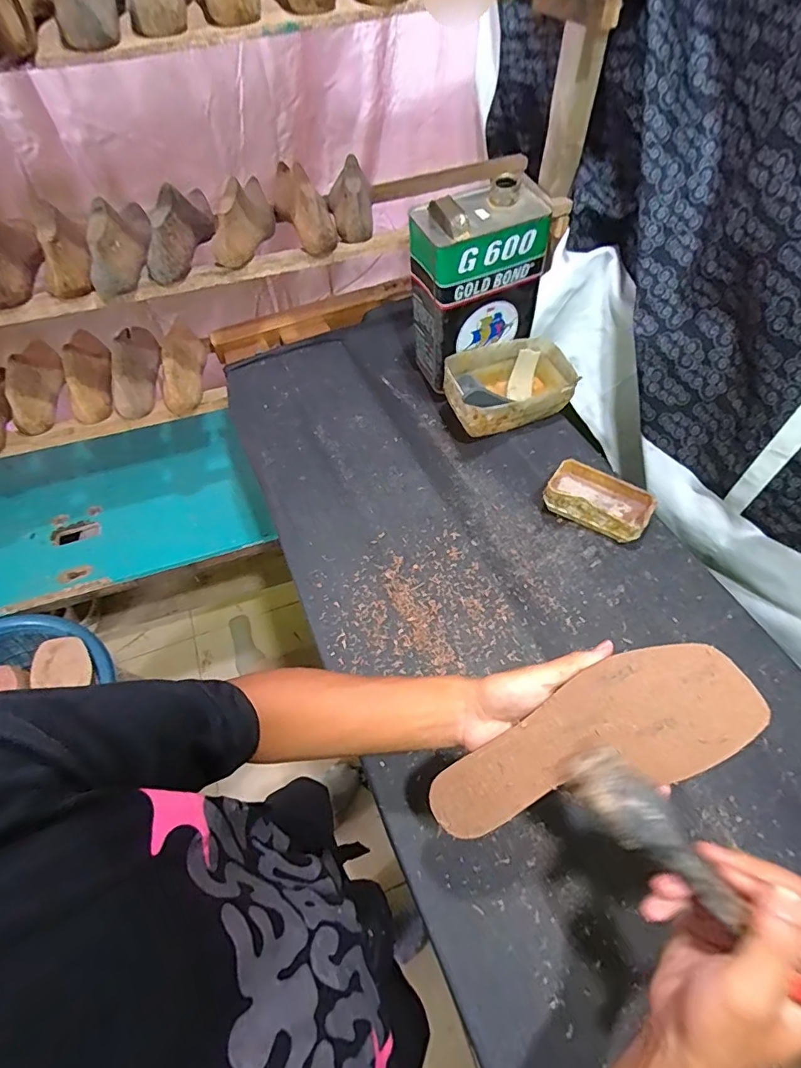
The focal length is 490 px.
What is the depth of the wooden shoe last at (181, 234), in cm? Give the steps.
Opposite edges: (169, 183), (162, 286)
Actual size: about 14.0 cm
Size in the image = sqrt((169 - 162)^2 + (286 - 183)^2) = 103 px
Depth = focal length * actual size / size in the image = 490 * 14.0 / 103 = 66.6 cm
